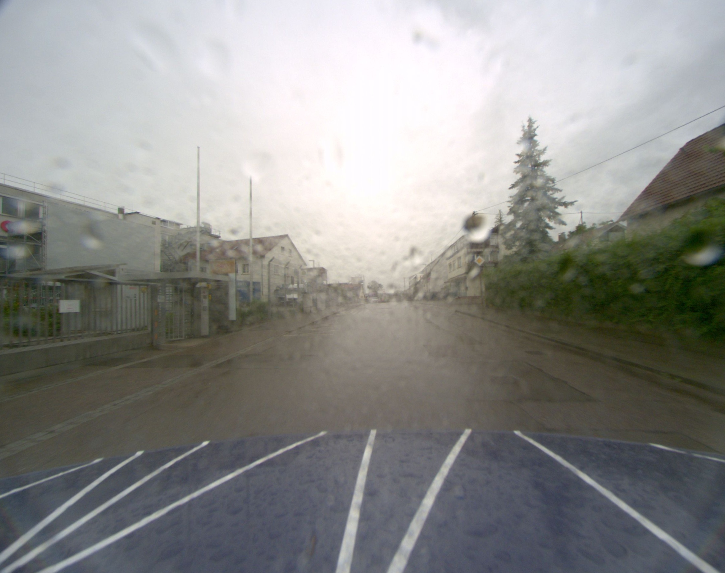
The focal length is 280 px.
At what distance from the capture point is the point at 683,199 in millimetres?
13252

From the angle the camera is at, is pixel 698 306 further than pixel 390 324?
No

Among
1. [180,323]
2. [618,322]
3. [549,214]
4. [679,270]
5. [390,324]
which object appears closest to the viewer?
[679,270]

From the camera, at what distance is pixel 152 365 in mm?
7674

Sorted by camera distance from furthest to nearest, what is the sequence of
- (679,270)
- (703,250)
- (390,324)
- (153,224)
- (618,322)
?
(153,224) > (390,324) > (618,322) > (679,270) > (703,250)

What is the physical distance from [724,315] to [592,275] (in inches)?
134

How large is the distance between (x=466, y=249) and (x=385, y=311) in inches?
741

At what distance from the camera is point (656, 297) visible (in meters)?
6.32

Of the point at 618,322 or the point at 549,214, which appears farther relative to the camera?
the point at 549,214

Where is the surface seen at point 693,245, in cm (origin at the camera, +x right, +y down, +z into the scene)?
(686, -84, 550)

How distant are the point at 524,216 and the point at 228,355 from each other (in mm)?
15774

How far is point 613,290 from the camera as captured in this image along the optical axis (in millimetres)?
7401

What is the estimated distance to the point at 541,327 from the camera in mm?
9839

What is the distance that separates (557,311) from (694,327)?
4.84 metres

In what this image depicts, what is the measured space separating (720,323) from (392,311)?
56.9ft

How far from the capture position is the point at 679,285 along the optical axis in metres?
5.67

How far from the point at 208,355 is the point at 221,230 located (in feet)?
168

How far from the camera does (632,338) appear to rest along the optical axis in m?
7.16

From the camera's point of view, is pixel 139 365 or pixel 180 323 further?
pixel 180 323

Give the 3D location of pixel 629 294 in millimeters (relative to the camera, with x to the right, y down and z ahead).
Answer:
(6815, 197, 6832)

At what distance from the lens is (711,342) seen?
5286mm

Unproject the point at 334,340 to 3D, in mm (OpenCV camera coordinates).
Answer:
(-955, 1871, 9759)

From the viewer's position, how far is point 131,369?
742cm
